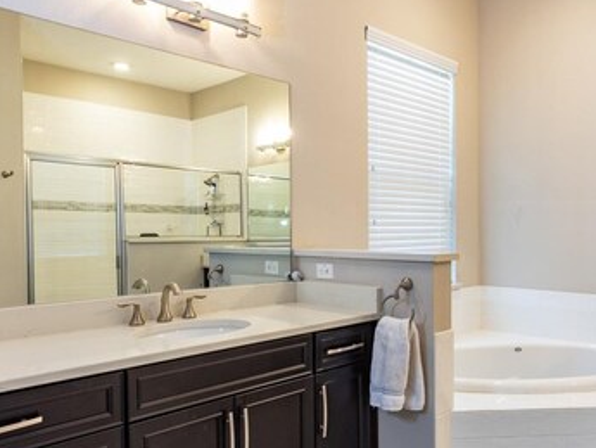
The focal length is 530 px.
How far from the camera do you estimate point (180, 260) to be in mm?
2321

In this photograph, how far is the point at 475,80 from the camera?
372cm

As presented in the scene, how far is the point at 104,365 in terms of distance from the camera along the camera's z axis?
1.52 metres

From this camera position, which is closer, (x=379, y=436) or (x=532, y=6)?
(x=379, y=436)

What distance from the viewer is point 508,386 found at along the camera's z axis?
220 centimetres

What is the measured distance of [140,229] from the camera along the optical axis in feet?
7.37

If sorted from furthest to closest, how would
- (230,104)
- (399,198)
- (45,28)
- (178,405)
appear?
(399,198)
(230,104)
(45,28)
(178,405)

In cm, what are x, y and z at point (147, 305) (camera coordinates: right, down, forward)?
(-58, 32, 222)

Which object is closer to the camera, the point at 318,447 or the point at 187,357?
the point at 187,357

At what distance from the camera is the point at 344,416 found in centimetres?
211

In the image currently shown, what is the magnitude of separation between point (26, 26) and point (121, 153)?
0.51 metres

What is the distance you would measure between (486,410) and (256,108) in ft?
5.51

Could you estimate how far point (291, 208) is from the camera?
267cm

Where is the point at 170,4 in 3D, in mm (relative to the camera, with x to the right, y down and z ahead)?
(-485, -863, 2222)

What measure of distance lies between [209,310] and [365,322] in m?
0.68

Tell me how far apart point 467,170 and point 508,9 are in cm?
115

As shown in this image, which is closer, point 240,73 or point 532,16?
point 240,73

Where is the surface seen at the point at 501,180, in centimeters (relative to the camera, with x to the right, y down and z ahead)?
(145, -31, 359)

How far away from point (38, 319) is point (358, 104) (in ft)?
6.15

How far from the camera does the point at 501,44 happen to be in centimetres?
360

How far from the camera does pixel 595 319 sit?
307 cm

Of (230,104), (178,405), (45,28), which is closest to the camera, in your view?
(178,405)

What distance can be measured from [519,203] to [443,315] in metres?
1.78
